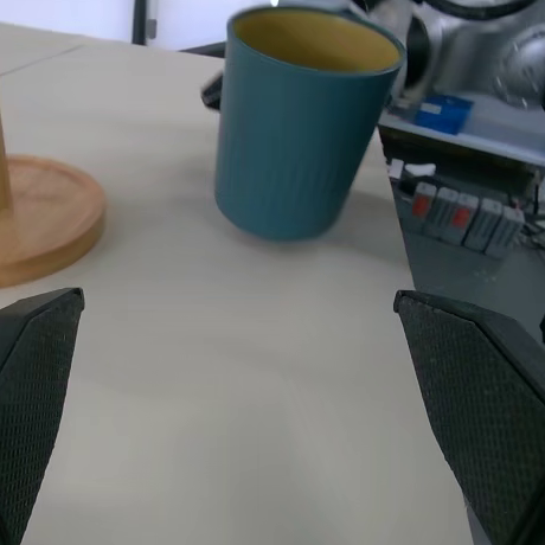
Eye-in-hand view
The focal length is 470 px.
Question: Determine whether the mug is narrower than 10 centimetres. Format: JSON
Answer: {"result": true}

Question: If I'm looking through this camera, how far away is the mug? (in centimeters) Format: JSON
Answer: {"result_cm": 22.3}

